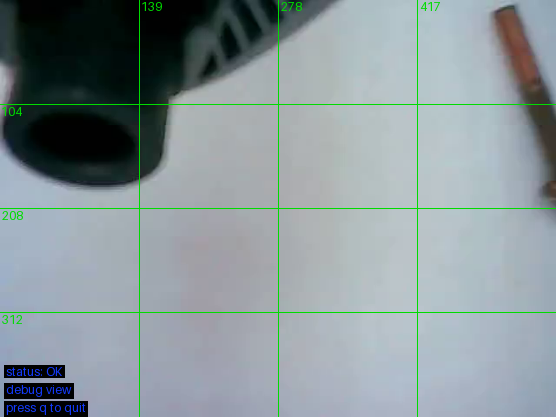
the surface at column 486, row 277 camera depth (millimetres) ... 242
